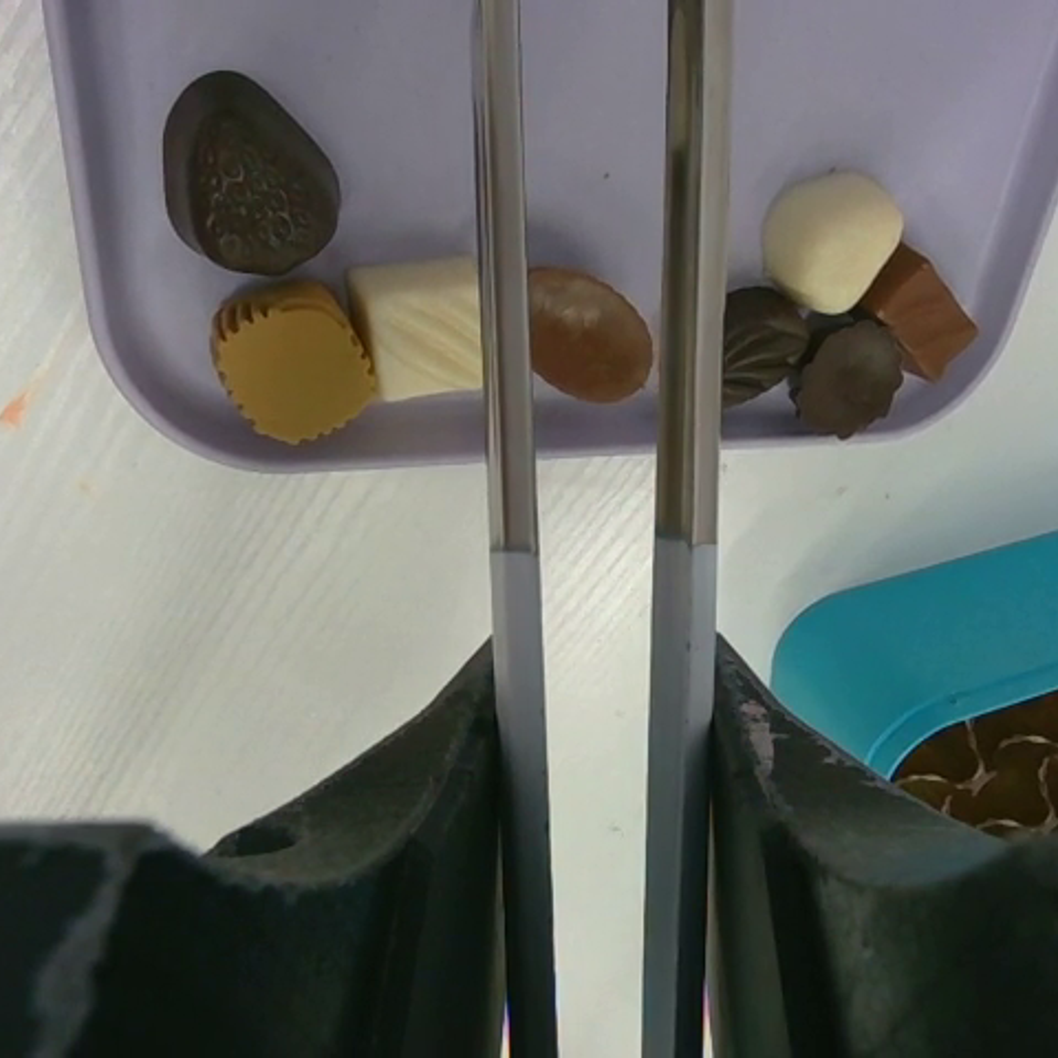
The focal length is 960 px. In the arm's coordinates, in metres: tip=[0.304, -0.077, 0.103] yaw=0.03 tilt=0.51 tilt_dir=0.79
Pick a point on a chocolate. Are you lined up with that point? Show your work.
Chocolate: at (250, 177)
Where the gripper would land: (469, 441)
Gap right in the image ≈ -0.036 m
Gap up in the image ≈ 0.061 m
Image right, in the arm's axes = (cos(yaw), sin(yaw)) = (cos(0.03), sin(0.03)) = (1.000, 0.030)
Image up, in the arm's axes = (-sin(yaw), cos(yaw)) = (-0.030, 1.000)
Move = gap right · image right + gap up · image up = -0.036 · (1.000, 0.030) + 0.061 · (-0.030, 1.000) = (-0.038, 0.060) m
Target = tip + move = (0.304, -0.077) + (-0.038, 0.060) = (0.266, -0.017) m
Length of the move = √((-0.038)² + 0.060²) = 0.071 m
Lined up (within 0.02 m)? 0.071 ≥ 0.02, so no
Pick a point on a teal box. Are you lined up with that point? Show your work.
Teal box: at (951, 640)
Where the gripper would land: (469, 441)
Gap right in the image ≈ 0.138 m
Gap up in the image ≈ -0.083 m
Image right, in the arm's axes = (cos(yaw), sin(yaw)) = (cos(0.03), sin(0.03)) = (1.000, 0.030)
Image up, in the arm's axes = (-sin(yaw), cos(yaw)) = (-0.030, 1.000)
Move = gap right · image right + gap up · image up = 0.138 · (1.000, 0.030) + (-0.083) · (-0.030, 1.000) = (0.140, -0.079) m
Target = tip + move = (0.304, -0.077) + (0.140, -0.079) = (0.444, -0.156) m
Length of the move = √(0.140² + (-0.079)²) = 0.161 m
Lined up (within 0.02 m)? 0.161 ≥ 0.02, so no
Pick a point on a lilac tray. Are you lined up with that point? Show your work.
Lilac tray: at (931, 93)
Where the gripper would land: (469, 441)
Gap right in the image ≈ 0.118 m
Gap up in the image ≈ 0.066 m
Image right, in the arm's axes = (cos(yaw), sin(yaw)) = (cos(0.03), sin(0.03)) = (1.000, 0.030)
Image up, in the arm's axes = (-sin(yaw), cos(yaw)) = (-0.030, 1.000)
Move = gap right · image right + gap up · image up = 0.118 · (1.000, 0.030) + 0.066 · (-0.030, 1.000) = (0.116, 0.070) m
Target = tip + move = (0.304, -0.077) + (0.116, 0.070) = (0.420, -0.007) m
Length of the move = √(0.116² + 0.070²) = 0.135 m
Lined up (within 0.02 m)? 0.135 ≥ 0.02, so no
